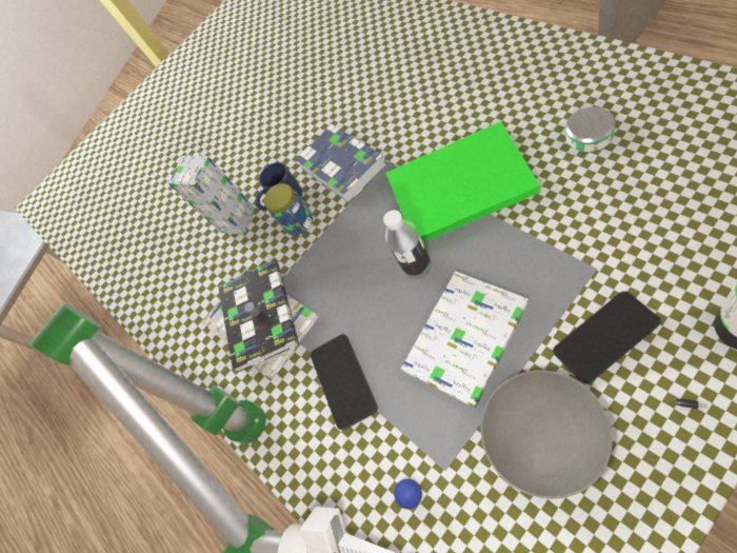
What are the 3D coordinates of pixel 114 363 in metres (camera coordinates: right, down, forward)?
(-0.334, 0.115, 0.686)

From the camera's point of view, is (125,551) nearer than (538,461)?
No

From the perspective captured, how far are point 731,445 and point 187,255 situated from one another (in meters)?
1.059

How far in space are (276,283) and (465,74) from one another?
63.2 centimetres

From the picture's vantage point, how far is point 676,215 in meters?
0.863

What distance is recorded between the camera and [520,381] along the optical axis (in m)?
0.796

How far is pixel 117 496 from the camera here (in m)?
1.782

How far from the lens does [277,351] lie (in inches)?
38.08

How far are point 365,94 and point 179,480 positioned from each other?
3.032ft

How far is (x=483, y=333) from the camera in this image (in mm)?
859

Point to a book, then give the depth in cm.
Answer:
(465, 337), 86.6 cm

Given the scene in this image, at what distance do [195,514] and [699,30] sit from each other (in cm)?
241.8

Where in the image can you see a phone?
[605, 336]

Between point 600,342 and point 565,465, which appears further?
point 600,342

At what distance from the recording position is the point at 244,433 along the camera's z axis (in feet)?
2.951

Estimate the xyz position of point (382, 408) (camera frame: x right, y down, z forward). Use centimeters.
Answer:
(2.4, 22.0, 87.4)

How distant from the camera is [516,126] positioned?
1.052 metres

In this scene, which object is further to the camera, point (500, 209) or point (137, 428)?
point (500, 209)

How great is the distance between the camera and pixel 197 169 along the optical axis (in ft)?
3.347

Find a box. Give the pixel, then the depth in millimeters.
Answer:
(462, 182), 1001 millimeters
